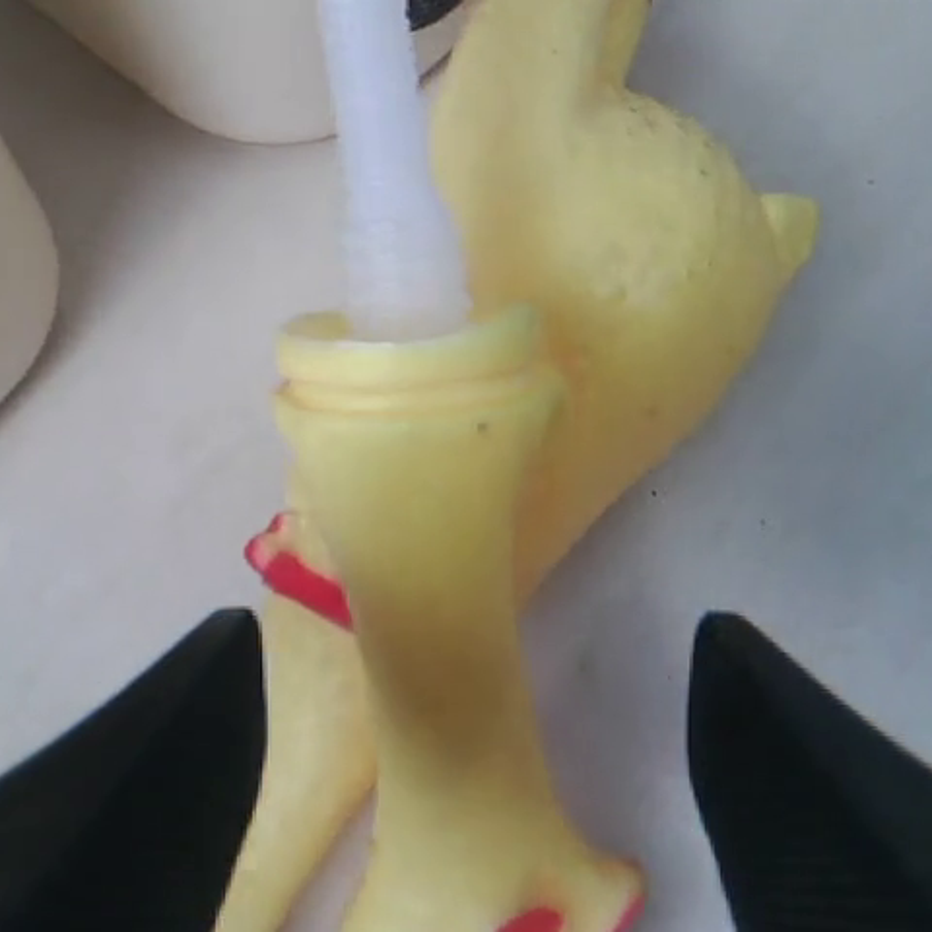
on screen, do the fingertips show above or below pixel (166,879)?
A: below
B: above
B
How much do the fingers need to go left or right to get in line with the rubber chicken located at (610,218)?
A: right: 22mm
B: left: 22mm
A
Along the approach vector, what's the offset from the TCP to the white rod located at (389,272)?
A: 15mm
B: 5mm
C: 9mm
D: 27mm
D
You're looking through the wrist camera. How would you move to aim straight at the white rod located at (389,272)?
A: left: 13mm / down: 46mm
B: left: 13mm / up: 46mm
B
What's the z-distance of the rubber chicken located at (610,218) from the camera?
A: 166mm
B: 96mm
A
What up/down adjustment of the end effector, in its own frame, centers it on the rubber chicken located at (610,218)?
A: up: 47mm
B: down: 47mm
A
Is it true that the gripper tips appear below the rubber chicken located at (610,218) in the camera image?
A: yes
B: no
A
